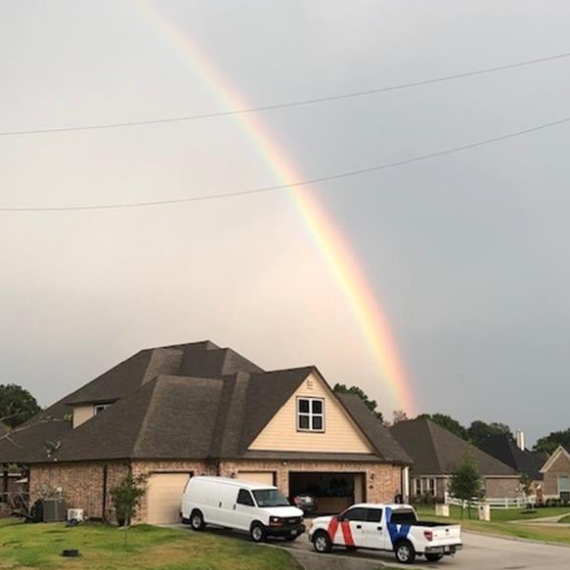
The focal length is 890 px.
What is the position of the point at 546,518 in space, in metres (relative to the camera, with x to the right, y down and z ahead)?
(16.51, 14.79, 56.18)

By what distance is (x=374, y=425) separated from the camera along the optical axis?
49.2 metres

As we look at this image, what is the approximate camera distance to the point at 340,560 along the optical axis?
2715 cm

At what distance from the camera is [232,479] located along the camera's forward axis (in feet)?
116

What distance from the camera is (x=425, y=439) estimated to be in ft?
239

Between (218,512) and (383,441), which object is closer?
(218,512)

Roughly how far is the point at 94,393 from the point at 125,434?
10.00 metres

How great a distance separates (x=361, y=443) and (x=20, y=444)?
17.4 m

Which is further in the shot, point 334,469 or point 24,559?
point 334,469

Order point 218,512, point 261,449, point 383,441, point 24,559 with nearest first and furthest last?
point 24,559, point 218,512, point 261,449, point 383,441

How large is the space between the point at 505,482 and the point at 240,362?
114 feet

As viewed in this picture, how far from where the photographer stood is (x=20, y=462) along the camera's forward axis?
4247 centimetres

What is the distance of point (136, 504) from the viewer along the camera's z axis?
33.8 m

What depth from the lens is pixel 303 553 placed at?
28.6 m

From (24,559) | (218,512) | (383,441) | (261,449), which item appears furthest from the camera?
(383,441)

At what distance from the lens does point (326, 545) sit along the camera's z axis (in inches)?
1139

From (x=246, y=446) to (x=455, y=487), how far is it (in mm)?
18793

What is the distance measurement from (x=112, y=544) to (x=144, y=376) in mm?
17661

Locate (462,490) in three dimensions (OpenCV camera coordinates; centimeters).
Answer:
(1046, 1208, 5218)

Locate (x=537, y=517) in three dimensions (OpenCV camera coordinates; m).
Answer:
(16.36, 15.10, 57.59)

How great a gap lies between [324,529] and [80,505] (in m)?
13.5

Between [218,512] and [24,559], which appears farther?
[218,512]

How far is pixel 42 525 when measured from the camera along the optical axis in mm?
35676
